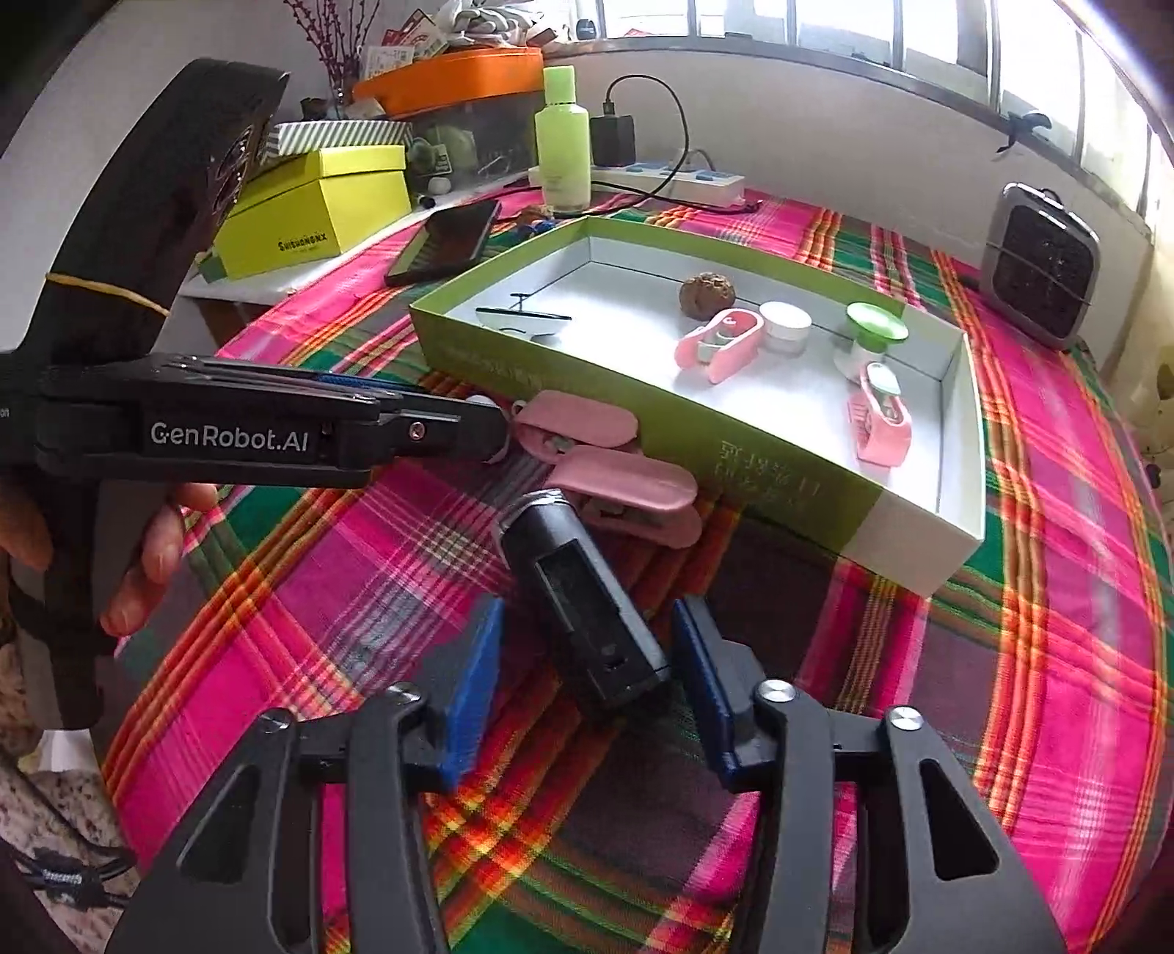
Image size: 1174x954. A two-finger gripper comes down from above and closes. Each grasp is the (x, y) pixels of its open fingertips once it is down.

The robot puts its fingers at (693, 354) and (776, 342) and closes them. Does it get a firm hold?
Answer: No

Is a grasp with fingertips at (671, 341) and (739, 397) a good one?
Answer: Yes

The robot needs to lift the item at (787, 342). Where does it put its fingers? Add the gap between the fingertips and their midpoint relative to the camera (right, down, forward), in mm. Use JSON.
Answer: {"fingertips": [[666, 330], [756, 409]], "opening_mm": 68, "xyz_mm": [56, -58, 193]}

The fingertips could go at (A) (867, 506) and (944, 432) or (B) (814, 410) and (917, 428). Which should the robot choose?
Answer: B

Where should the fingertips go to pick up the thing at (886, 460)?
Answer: [[826, 414], [914, 436]]

